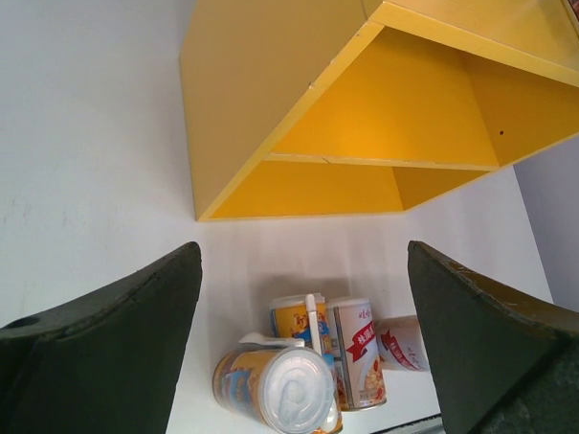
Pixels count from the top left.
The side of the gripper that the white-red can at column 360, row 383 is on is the right.
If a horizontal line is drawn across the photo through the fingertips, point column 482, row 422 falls below it.
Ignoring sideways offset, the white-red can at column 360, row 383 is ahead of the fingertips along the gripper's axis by 1.2 inches.
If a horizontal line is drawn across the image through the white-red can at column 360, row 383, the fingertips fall above it.
